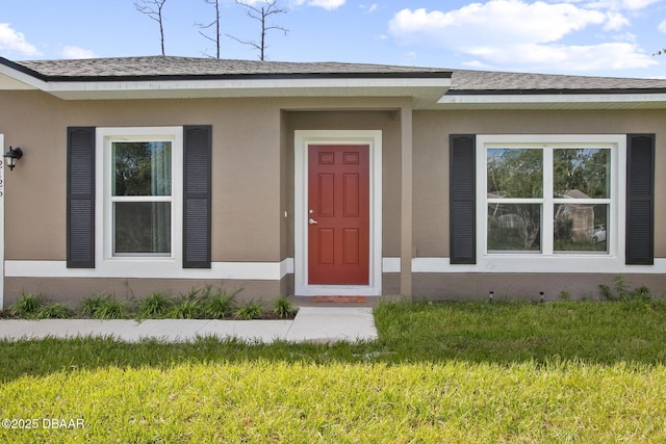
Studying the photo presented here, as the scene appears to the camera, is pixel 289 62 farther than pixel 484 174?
Yes

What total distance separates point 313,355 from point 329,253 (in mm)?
2871

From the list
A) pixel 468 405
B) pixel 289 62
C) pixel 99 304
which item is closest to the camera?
pixel 468 405

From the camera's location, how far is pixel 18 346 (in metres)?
4.08

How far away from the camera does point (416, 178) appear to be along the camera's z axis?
247 inches

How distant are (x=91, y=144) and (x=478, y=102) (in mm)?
4968

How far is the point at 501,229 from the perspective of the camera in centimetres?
637

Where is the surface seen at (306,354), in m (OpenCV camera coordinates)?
(-0.22, 1.11, 3.82)

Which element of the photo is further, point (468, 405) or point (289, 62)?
point (289, 62)

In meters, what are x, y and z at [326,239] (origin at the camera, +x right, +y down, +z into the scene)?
(-0.10, 0.26, 6.58)

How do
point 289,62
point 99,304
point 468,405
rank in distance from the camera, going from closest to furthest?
point 468,405 < point 99,304 < point 289,62

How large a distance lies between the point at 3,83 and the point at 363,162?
4.75m

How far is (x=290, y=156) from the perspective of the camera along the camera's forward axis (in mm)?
6406

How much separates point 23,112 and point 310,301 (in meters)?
4.40

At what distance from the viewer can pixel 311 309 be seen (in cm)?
560

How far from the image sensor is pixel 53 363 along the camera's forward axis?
11.8 ft

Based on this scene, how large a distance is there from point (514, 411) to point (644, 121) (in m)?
5.15

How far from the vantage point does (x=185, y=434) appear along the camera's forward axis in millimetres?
2535

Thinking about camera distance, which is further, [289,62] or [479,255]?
[289,62]

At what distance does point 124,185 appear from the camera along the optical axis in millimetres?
5969

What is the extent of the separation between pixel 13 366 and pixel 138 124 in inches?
129

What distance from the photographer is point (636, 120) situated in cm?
611

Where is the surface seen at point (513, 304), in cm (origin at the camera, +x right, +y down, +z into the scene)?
(229, 104, 579)
